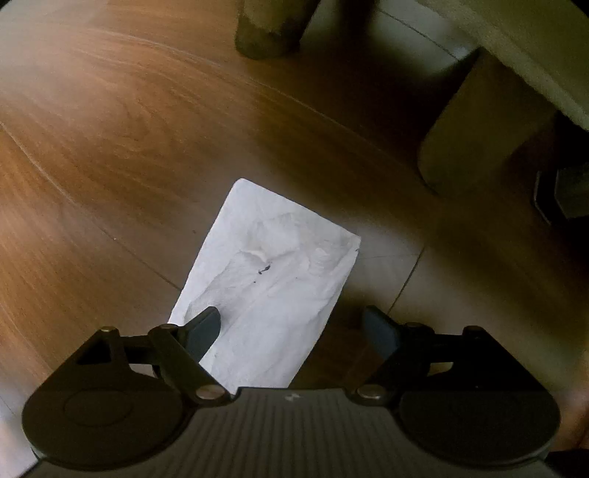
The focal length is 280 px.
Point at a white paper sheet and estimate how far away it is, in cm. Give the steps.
Pixel: (272, 264)
Edges: (194, 265), (324, 326)
Apparent size = √((324 - 194)² + (326 - 265)²) = 144 px
Real size ≈ 8.5 cm
Depth = focal length × real size / apparent size = 280 × 8.5 / 144 = 16.5 cm
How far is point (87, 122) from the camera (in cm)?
15.8
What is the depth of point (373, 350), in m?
0.164
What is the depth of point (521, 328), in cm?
17.0
